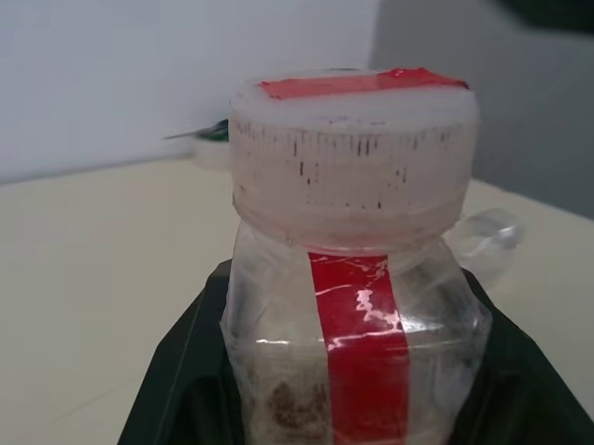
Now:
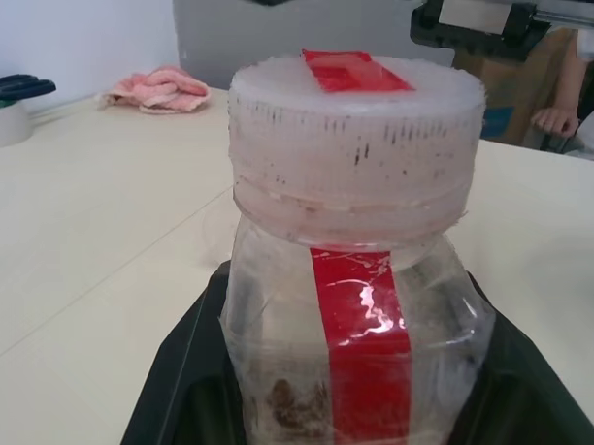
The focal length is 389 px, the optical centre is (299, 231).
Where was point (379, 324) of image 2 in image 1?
moved
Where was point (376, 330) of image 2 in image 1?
moved
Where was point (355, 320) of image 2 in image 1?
moved
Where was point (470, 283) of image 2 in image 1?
on the gripper
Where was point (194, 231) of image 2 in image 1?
hidden
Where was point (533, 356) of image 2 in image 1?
on the gripper
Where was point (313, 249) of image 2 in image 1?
moved
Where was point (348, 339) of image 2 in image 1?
moved
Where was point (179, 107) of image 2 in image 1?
hidden
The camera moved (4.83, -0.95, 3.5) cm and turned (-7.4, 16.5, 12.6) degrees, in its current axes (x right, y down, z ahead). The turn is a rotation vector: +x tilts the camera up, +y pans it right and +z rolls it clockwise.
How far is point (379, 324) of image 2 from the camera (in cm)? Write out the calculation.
In image 1: it moved, so can't triangulate
Estimated depth: about 5.8 cm
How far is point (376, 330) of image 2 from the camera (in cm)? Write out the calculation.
In image 1: it moved, so can't triangulate
Estimated depth: about 5.7 cm
